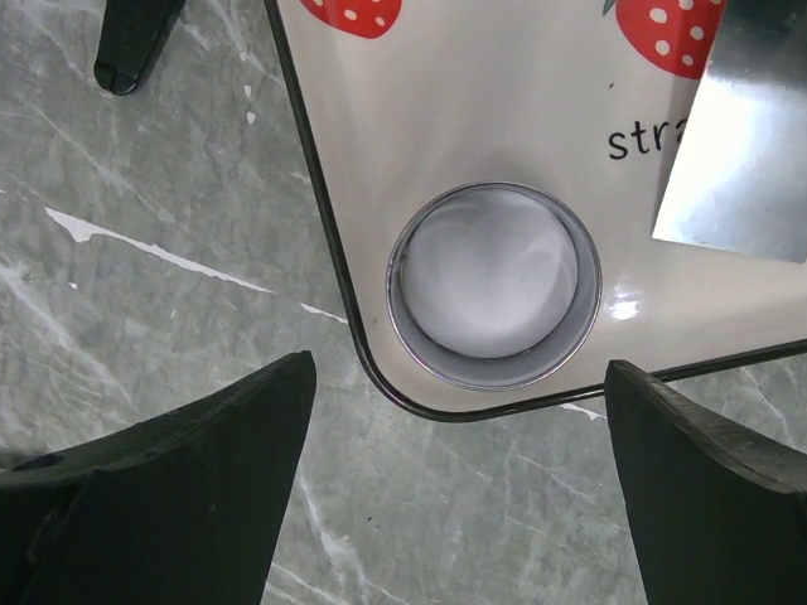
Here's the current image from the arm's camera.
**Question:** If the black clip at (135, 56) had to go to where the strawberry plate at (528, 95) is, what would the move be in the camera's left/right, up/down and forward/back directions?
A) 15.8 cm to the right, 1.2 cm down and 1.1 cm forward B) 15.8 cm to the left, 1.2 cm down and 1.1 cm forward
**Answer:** A)

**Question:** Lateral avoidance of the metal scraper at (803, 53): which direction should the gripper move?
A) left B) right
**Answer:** A)

